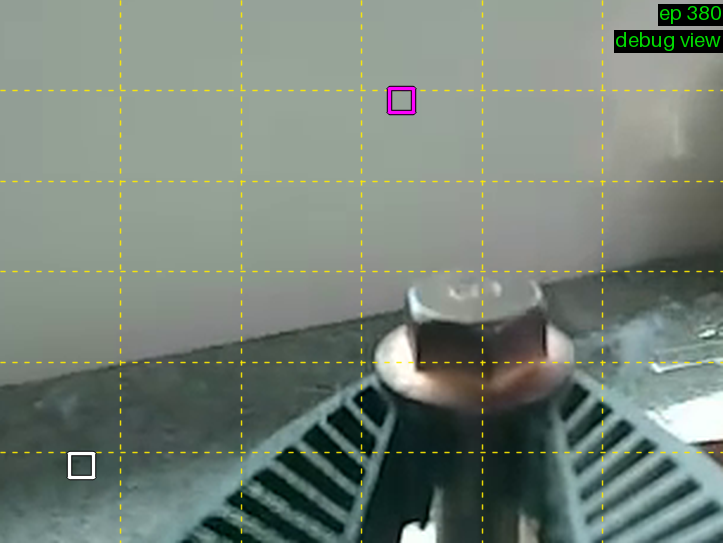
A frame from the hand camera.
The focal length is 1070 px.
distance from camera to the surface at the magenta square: 54 centimetres.
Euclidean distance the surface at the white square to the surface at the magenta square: 23 centimetres.
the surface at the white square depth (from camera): 46 centimetres.
